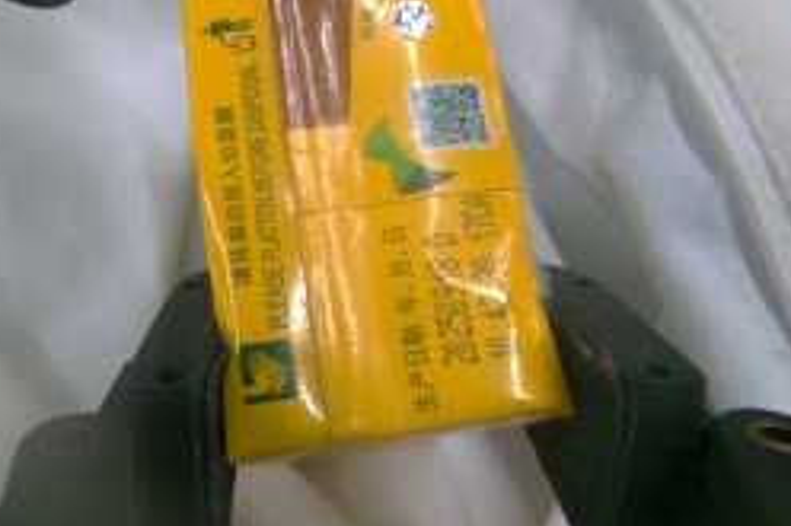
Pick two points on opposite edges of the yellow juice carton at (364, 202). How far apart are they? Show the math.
True size ≈ 4.0 cm
Edges: (204, 226), (519, 180)
Apparent size = sqrt((519 - 204)^2 + (226 - 180)^2) = 318 px
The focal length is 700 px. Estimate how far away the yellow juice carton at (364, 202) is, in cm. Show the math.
Depth = focal length * true size / apparent size = 700 * 4.0 / 318 = 8.8 cm
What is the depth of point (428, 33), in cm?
9.0
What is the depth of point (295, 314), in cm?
8.5
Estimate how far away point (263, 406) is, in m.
0.083
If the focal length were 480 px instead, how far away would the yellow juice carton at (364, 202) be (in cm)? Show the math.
Depth = focal length * true size / apparent size = 480 * 4.0 / 318 = 6.0 cm
